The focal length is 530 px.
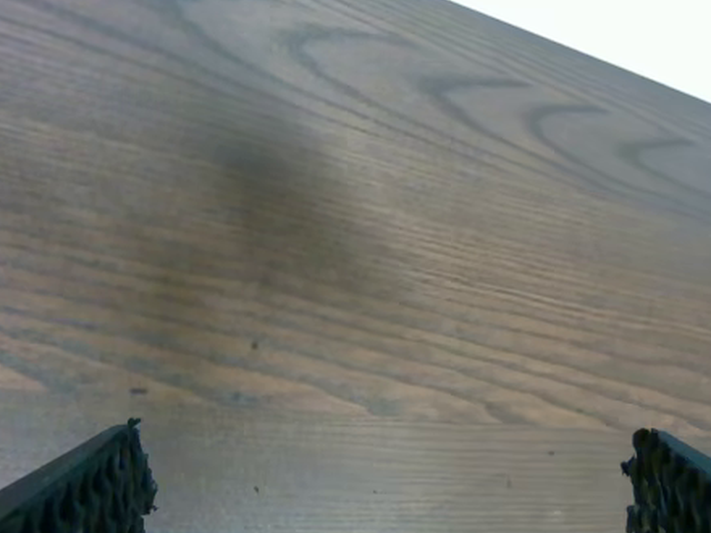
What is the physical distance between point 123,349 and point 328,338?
0.353 feet

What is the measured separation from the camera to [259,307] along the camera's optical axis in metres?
0.306

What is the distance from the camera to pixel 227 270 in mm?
307

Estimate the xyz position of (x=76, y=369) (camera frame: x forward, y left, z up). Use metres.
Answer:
(0.267, 0.135, -0.050)

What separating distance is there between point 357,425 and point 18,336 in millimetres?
175

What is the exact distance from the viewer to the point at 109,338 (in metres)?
0.276

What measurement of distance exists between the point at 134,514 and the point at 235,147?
0.269m

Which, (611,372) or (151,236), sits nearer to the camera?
(151,236)

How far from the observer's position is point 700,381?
395 millimetres

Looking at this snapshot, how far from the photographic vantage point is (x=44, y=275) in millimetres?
277

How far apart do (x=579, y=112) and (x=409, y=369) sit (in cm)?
29.8

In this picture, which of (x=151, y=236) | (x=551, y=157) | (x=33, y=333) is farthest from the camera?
(x=551, y=157)

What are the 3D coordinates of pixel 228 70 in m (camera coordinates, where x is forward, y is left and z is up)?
(0.356, 0.082, 0.129)

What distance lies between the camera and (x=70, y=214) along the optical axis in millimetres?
292

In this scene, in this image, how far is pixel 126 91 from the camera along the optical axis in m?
0.328

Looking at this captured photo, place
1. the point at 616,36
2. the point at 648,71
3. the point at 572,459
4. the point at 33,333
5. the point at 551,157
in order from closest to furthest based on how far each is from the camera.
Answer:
the point at 33,333, the point at 572,459, the point at 551,157, the point at 616,36, the point at 648,71

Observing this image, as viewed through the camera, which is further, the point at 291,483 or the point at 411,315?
the point at 411,315

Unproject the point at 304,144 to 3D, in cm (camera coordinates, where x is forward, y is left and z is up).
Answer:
(35.4, 3.3, 8.1)

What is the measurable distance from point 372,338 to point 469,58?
26.1cm

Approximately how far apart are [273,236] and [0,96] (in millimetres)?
163

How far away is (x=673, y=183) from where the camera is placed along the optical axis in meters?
0.469

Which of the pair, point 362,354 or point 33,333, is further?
point 362,354

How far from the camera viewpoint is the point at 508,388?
1.107 feet
